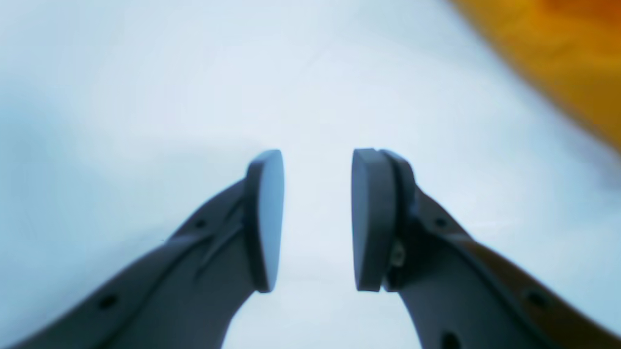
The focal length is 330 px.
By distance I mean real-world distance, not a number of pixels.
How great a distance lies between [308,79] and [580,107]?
0.474 feet

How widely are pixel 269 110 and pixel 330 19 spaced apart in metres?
0.058

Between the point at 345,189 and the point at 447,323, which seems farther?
the point at 345,189

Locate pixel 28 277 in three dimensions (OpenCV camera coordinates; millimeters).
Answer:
(-155, 57, 185)

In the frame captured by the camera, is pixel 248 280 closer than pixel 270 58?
Yes

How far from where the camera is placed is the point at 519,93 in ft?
0.565

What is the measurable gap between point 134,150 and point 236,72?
0.228 feet

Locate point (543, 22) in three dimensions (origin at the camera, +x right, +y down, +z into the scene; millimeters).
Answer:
(122, -79, 170)

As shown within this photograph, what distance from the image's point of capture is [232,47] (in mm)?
184

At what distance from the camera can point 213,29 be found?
0.609ft

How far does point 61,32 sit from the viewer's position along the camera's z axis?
0.628ft

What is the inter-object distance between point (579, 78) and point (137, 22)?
23.7 centimetres

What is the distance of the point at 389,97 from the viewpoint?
0.579ft

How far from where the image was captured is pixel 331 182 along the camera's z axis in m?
0.177

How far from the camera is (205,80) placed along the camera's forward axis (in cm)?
18.4

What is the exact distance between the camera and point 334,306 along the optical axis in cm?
17.4

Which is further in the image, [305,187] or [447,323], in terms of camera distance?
[305,187]

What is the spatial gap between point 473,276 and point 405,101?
0.127 meters

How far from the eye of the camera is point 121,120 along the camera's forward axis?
0.186m

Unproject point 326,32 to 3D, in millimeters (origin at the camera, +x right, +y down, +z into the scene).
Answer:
(9, -75, 180)

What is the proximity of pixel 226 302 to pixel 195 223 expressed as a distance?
0.024 meters
